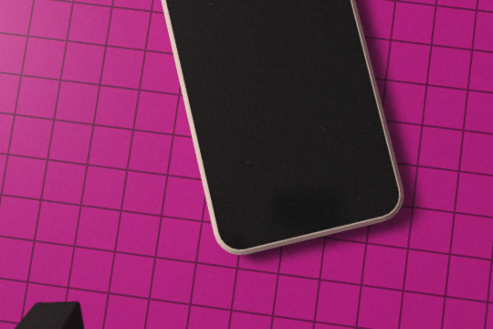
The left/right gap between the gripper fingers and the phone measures 0.5 inches left.
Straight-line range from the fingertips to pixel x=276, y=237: 4.7 inches.
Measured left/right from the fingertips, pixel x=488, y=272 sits 2.6 inches right.
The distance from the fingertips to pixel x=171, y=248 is 5.4 inches.
